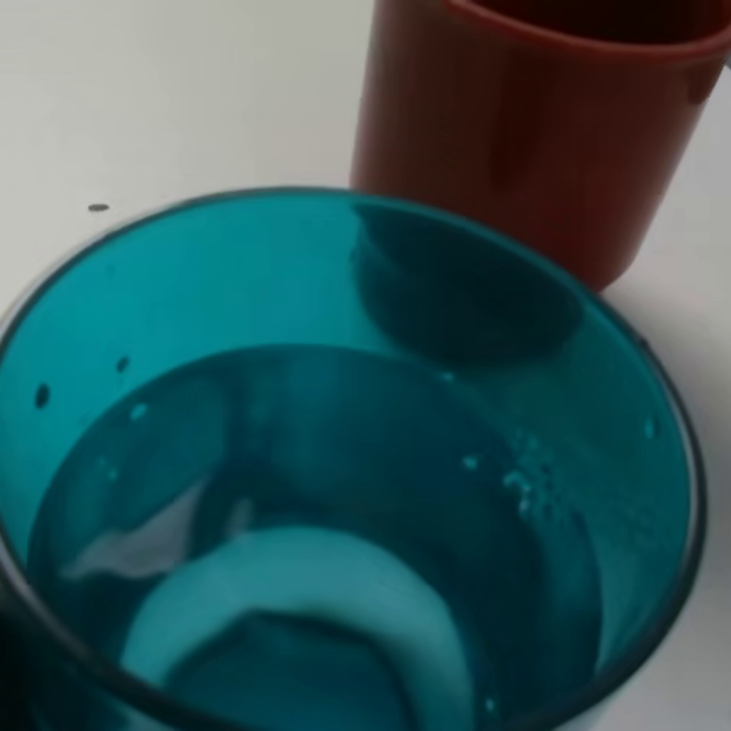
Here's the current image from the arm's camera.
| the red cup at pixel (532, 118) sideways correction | 3.2 cm to the right |
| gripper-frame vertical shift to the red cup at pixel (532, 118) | 4.8 cm up |
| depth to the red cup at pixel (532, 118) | 18.5 cm |
